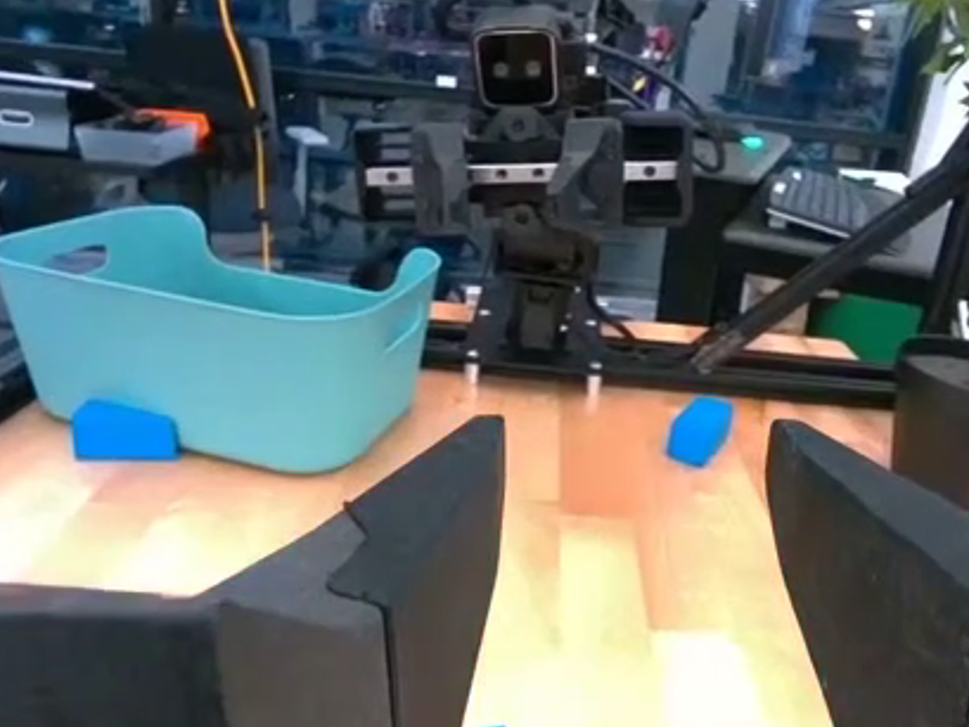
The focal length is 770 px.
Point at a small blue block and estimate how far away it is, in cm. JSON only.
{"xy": [122, 432], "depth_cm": 48.1}
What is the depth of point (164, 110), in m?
1.98
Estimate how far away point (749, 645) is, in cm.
39.9
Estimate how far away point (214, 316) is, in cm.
45.0
